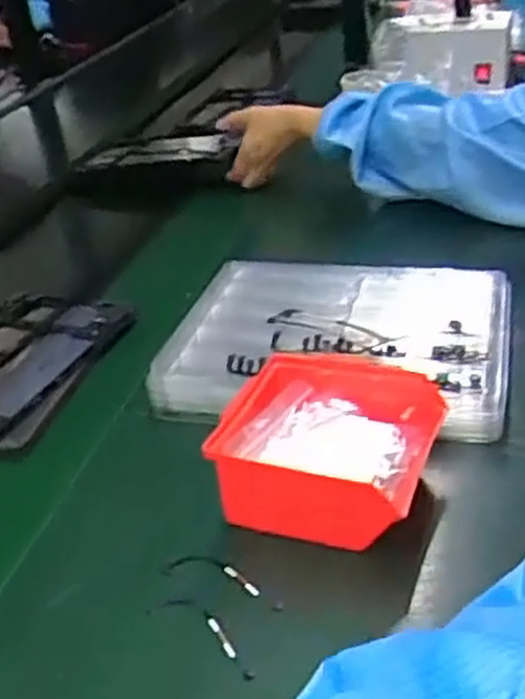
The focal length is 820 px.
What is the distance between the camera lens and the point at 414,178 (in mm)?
926

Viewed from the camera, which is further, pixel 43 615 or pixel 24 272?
pixel 24 272

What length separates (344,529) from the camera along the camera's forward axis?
1.659 feet

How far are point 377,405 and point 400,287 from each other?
0.706ft

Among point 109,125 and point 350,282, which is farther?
point 109,125

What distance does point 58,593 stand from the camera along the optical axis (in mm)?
510

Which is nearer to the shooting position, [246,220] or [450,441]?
[450,441]

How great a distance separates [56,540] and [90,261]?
761 mm

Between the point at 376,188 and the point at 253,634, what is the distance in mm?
615

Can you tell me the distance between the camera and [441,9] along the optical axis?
1612 millimetres

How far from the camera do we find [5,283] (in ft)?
4.099

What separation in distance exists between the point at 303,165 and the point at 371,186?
0.121 meters

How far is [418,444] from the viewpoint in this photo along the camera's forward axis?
0.553 meters

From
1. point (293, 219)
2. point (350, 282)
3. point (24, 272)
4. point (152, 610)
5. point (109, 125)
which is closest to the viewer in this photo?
point (152, 610)

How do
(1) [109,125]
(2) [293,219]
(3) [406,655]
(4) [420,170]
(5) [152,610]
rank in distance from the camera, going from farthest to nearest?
(1) [109,125] > (2) [293,219] > (4) [420,170] > (5) [152,610] > (3) [406,655]

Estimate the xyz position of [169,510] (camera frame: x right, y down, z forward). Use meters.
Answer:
(-0.066, 0.114, 0.571)

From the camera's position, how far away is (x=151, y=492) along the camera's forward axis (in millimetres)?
585

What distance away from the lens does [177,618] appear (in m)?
0.489

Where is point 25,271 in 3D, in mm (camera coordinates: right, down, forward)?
(-352, -114, 1245)

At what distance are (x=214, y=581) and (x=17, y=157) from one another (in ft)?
4.492

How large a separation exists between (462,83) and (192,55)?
1367 mm

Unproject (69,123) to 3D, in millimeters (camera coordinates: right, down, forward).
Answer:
(-391, -456, 1719)

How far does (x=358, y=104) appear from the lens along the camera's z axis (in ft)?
3.131
